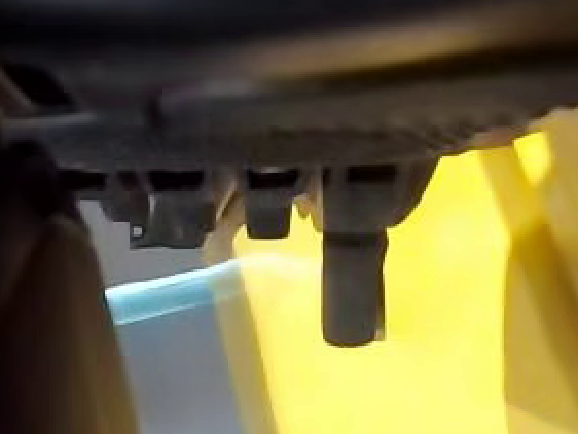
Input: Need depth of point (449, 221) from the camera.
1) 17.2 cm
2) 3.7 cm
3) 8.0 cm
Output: 1
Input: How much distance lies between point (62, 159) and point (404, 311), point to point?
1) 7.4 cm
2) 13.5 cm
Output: 2
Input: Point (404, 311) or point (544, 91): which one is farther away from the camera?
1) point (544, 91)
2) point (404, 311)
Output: 2
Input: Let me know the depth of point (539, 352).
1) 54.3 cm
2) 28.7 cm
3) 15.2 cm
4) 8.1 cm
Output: 3
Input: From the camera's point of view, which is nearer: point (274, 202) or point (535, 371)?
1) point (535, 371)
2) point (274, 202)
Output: 2
